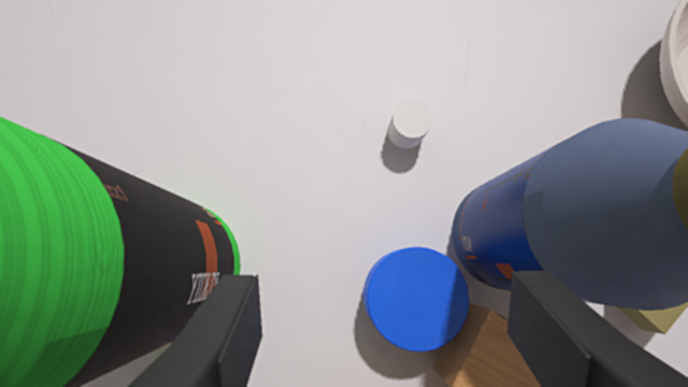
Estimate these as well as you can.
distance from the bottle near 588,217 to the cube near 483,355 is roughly 94 mm
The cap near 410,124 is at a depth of 223 mm.
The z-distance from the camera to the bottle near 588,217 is 122 mm.
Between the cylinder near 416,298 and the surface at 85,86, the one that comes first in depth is the cylinder near 416,298.
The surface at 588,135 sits 134 mm from the camera.
